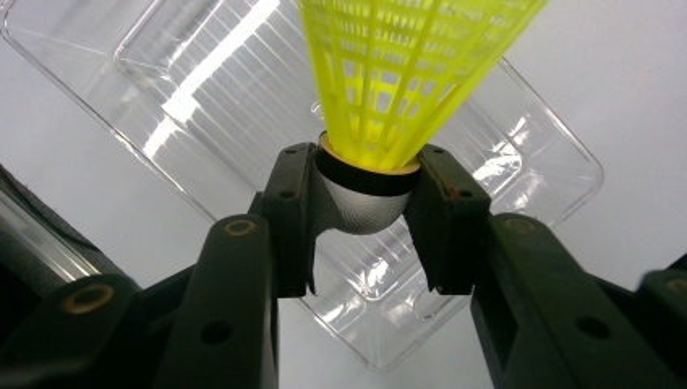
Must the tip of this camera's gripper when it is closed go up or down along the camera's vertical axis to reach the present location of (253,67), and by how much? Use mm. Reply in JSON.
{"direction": "up", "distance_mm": 81}

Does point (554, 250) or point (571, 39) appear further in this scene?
point (571, 39)

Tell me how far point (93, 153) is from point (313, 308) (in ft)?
0.641

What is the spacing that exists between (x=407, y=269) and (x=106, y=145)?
23.5cm

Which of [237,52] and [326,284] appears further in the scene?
[326,284]

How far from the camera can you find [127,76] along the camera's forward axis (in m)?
0.239

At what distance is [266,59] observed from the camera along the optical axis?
235mm

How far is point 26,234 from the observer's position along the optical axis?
0.258 m

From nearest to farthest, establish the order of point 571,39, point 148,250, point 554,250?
point 554,250, point 571,39, point 148,250

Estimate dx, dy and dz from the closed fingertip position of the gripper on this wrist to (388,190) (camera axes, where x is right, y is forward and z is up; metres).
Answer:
(0.007, -0.013, -0.003)

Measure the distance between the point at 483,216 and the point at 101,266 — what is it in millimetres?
287

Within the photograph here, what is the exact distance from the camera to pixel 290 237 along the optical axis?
0.081 meters

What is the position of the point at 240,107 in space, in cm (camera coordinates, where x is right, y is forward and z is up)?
(-7.1, 24.1, 6.0)

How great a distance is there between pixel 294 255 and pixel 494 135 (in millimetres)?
204

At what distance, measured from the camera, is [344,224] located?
10.2cm

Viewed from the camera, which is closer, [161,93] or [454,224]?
[454,224]

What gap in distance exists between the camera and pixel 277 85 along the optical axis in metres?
0.237

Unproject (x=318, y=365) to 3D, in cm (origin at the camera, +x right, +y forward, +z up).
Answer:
(-2.0, 27.6, -13.4)

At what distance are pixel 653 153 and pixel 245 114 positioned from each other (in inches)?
11.12

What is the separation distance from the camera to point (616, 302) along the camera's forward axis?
0.068m

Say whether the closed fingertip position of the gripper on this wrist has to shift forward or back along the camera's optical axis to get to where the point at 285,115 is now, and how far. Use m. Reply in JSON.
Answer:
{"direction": "forward", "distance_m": 0.134}

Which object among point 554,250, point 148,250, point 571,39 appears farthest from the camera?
point 148,250

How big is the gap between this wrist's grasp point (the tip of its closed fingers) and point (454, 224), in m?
0.036

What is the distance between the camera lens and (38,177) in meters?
0.254

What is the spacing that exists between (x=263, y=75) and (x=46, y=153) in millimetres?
168

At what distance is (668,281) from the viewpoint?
0.065 meters

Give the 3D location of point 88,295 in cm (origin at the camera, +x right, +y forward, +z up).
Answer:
(-4.2, 5.7, -1.7)
